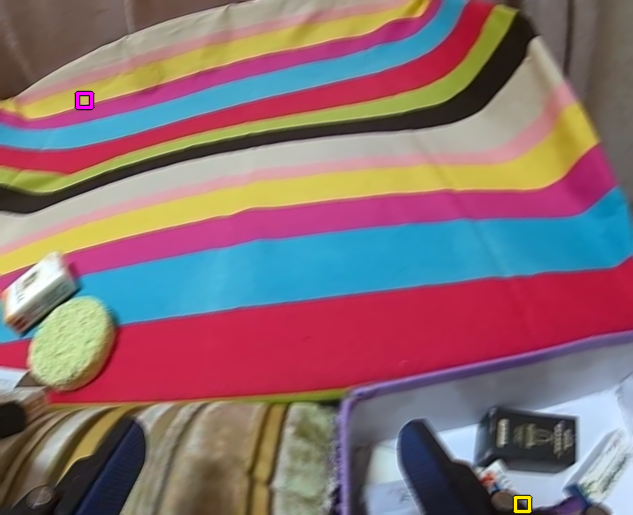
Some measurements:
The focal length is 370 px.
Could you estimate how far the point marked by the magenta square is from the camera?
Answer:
About 53.3 cm
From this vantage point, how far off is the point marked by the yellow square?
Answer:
About 6.0 cm
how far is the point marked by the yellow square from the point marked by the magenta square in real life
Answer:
About 75.1 cm
